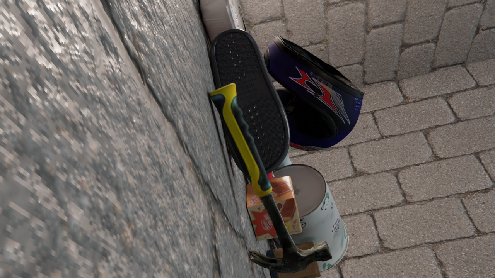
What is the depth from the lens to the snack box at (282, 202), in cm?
72.5
